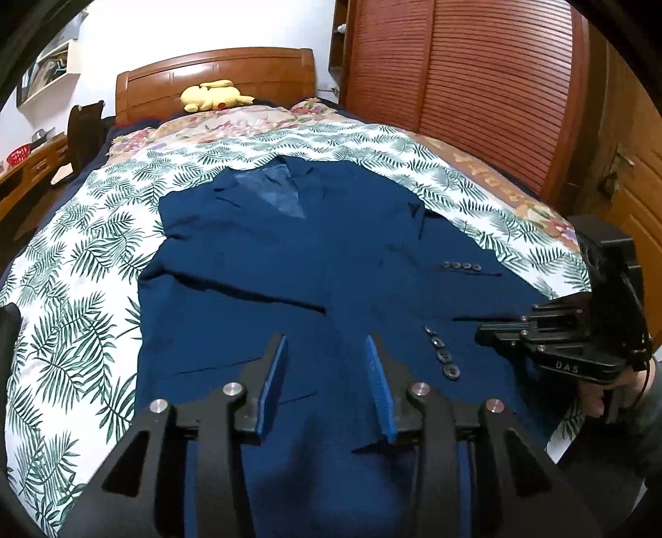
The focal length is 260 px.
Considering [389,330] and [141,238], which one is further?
[141,238]

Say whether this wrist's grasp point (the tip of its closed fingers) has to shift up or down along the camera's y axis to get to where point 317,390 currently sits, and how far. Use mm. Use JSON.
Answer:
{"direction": "down", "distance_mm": 51}

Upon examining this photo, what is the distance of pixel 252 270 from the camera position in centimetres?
27.0

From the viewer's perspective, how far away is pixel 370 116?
4.131ft

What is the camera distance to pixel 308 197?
0.43 meters

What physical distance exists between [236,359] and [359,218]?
0.28 m

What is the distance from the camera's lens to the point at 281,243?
0.32 meters

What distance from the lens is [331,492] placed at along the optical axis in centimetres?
11.5

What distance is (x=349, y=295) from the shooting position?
9.89 inches

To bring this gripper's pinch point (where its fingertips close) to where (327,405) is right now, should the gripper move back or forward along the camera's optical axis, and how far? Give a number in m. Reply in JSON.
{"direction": "forward", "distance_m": 0.037}

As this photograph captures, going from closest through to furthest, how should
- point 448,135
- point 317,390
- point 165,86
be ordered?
1. point 317,390
2. point 448,135
3. point 165,86

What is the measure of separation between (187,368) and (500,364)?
26.5 cm

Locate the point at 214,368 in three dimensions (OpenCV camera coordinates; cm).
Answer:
(-9.1, 7.4, 17.9)

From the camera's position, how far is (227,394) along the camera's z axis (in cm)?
7.0

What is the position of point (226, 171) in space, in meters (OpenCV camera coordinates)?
(-0.217, -0.220, 0.479)

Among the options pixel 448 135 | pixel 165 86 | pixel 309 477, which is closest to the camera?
pixel 309 477

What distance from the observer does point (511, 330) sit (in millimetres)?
173

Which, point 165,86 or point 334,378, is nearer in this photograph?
point 334,378

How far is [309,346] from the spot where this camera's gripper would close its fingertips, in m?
0.08

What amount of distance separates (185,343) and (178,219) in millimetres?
209

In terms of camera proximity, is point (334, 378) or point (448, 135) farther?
point (448, 135)

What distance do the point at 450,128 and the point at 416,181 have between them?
55.7 centimetres

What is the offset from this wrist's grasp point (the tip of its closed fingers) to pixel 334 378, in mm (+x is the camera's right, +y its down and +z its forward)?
(4, 44, 55)

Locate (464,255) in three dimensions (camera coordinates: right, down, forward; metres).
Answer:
(0.191, -0.028, 0.323)

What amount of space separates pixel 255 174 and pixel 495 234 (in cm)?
50.5

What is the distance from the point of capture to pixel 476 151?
2.532ft

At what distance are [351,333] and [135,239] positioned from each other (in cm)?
36.4
